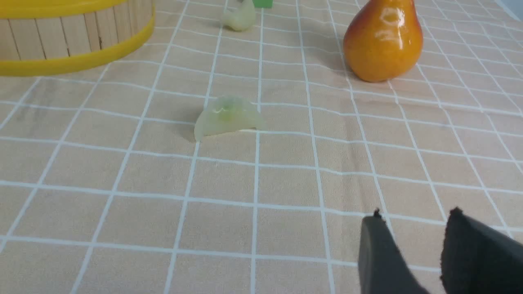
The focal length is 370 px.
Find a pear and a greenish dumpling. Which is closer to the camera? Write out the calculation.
Pear: at (382, 38), depth ≈ 37.5 cm
Greenish dumpling: at (227, 116), depth ≈ 30.8 cm
Comparison: 30.8 < 37.5
Closer to the camera: greenish dumpling
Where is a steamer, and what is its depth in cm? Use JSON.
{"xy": [61, 37], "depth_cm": 32.0}
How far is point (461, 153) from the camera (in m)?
0.345
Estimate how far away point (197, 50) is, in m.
0.406
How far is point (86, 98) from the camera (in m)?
0.321
